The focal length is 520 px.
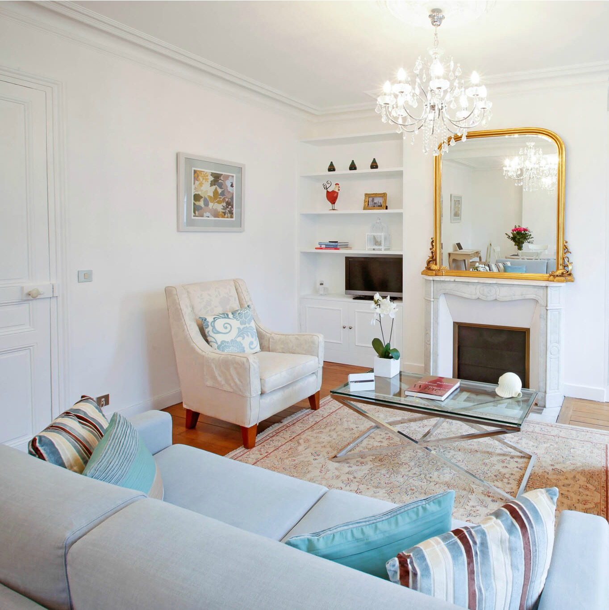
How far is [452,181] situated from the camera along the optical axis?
449 cm

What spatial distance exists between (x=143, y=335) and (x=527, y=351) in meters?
3.08

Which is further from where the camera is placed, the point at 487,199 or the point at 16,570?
the point at 487,199

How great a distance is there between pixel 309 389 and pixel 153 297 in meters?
1.35

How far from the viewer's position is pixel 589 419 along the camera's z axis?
12.2 ft

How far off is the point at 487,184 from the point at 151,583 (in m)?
4.16

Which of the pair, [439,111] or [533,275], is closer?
[439,111]

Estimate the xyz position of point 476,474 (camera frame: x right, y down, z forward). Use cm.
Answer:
(95, 94, 287)

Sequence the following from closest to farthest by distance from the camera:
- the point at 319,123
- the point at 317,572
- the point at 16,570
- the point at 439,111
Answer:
1. the point at 317,572
2. the point at 16,570
3. the point at 439,111
4. the point at 319,123

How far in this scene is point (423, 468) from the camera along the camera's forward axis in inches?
116

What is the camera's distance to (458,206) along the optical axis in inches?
176

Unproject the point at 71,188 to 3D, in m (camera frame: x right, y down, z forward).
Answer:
(-1.47, -0.73, 3.25)

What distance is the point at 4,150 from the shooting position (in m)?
2.88

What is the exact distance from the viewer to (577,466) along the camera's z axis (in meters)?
2.96

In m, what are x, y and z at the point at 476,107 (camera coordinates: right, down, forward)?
(0.97, -1.12, 2.92)

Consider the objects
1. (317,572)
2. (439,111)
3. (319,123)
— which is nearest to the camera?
(317,572)

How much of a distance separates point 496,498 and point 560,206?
2.49 metres

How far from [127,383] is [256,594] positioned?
10.3 ft

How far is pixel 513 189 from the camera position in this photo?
166 inches

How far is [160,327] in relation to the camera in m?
3.96

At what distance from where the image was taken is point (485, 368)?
450 cm

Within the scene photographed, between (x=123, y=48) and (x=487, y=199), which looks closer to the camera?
(x=123, y=48)

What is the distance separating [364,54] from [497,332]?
2471 mm
